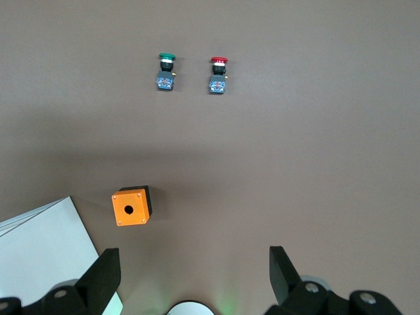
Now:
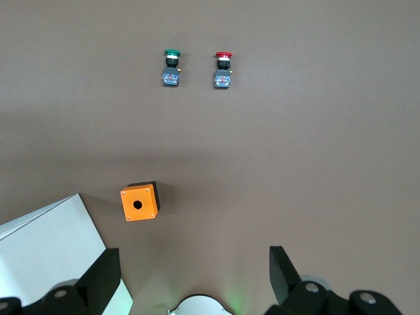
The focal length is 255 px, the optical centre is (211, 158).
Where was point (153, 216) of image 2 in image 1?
[144, 221]
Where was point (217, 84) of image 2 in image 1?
[212, 89]
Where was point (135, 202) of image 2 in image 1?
[126, 207]
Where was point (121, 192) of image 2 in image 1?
[113, 196]
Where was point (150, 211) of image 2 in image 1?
[142, 216]
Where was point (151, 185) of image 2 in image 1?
[143, 190]
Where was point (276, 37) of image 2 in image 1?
[272, 43]
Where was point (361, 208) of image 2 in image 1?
[355, 216]
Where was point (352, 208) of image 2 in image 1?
[346, 216]
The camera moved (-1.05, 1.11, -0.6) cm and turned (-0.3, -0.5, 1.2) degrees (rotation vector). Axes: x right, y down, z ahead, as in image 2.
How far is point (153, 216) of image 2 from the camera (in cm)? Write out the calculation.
Match in image 1: (144, 221)
Lens distortion: small
Without the rotation = (144, 221) rotated by (0.3, 0.5, -1.2) degrees = (148, 221)
Disparity in x = 148 - 153 = -5 px, too small to triangulate
Depth ~ 61.7 cm
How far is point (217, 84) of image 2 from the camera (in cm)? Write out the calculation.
Match in image 1: (212, 89)
Lens distortion: small
Without the rotation = (212, 89) rotated by (0.3, 0.5, -1.2) degrees = (213, 88)
Disparity in x = 213 - 217 = -4 px, too small to triangulate
Depth ~ 58.8 cm
